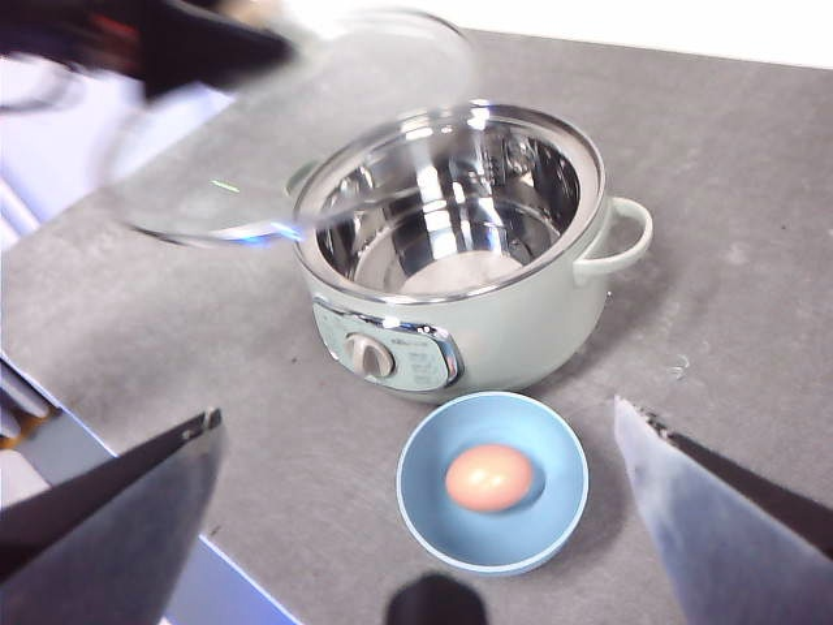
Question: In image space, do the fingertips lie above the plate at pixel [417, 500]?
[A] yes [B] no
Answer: A

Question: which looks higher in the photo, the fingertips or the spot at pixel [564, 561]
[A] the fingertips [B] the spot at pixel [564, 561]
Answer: A

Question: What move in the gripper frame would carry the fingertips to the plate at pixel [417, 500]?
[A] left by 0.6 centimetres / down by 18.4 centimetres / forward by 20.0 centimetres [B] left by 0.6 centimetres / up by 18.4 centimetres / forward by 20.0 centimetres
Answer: A

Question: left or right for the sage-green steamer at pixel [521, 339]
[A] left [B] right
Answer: B

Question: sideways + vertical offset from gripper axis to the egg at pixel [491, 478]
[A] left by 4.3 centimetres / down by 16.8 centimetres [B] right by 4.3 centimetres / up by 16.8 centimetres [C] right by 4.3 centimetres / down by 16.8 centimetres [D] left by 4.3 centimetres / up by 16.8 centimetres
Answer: C

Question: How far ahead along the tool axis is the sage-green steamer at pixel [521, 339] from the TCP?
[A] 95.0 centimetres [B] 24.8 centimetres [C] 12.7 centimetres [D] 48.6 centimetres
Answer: B

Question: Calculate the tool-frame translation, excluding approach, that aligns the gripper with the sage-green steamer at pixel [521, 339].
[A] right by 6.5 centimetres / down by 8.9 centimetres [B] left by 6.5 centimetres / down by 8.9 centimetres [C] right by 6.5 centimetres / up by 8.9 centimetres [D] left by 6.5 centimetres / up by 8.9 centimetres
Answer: A

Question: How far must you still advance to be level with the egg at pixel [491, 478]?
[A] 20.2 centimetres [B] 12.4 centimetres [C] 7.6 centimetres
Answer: A

